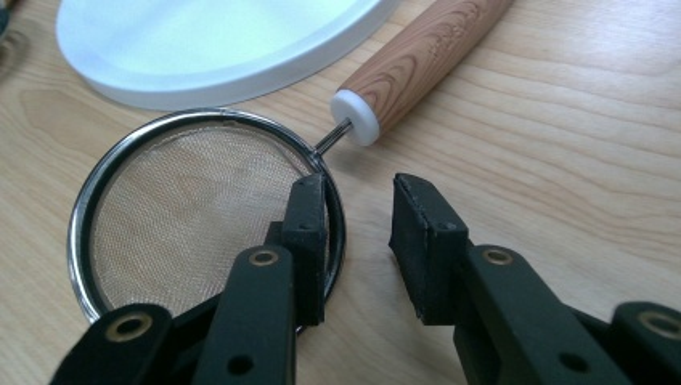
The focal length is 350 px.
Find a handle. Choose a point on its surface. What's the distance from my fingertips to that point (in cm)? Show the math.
Where the fingertips would meet: at (367, 212), depth ≈ 11.2 cm
Handle: at (403, 71), depth ≈ 12.1 cm
Forward = object depth − fingertip depth = 12.1 − 11.2 = 0.9 cm
Right of the fingertips ≈ 1.4 cm
Down from the fingertips ≈ -4.9 cm
Total distance = √(forward² + right² + down²) = √(0.9² + 1.4² + (-4.9)²) = 5.2 cm
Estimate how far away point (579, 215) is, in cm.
10.7
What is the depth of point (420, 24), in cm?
13.1
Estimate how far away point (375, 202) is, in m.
0.122
